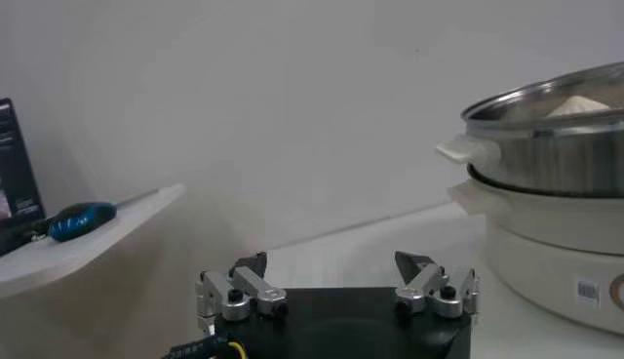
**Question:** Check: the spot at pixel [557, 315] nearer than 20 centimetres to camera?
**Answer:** No.

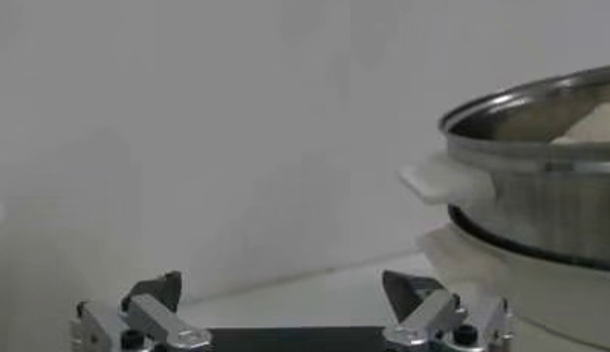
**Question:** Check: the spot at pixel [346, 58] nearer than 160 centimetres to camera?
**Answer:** Yes.

